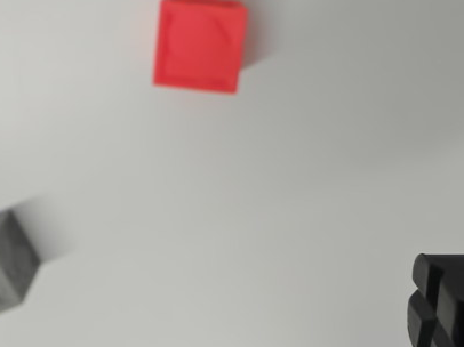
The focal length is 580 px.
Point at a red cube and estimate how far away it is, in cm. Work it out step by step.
Location: (201, 29)
Opposite edges: (157, 38), (242, 48)
Size in pixels = sqrt((242 - 157)^2 + (48 - 38)^2) = 86 px
Real size ≈ 5.3 cm
Depth = focal length * real size / size in pixels = 580 * 5.3 / 86 = 35.7 cm
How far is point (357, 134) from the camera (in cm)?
42.5
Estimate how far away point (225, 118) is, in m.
0.422
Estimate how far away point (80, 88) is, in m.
0.416
